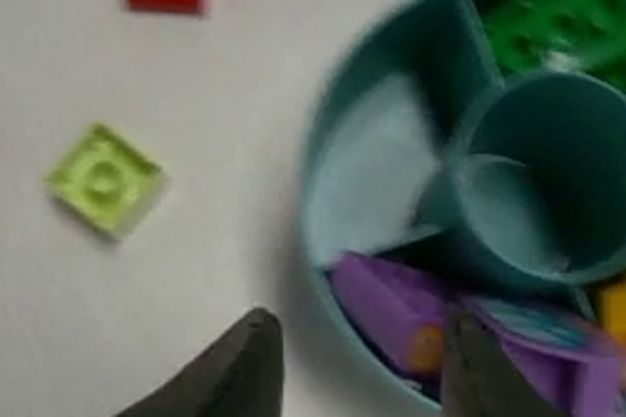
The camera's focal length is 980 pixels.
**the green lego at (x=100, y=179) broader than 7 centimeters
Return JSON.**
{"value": false}

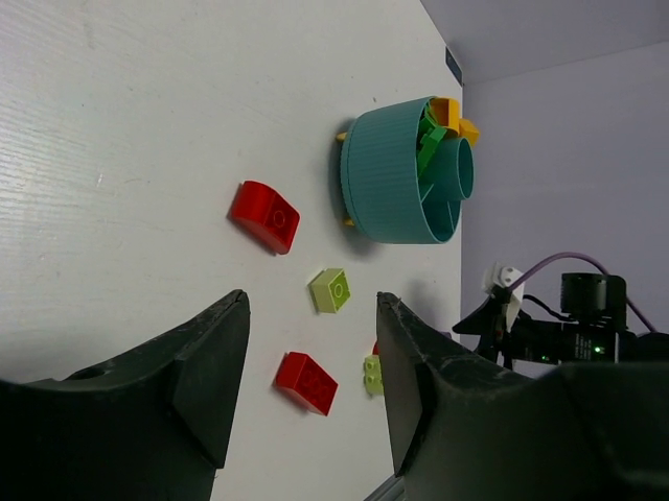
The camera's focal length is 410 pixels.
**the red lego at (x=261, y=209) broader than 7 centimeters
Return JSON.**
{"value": false}

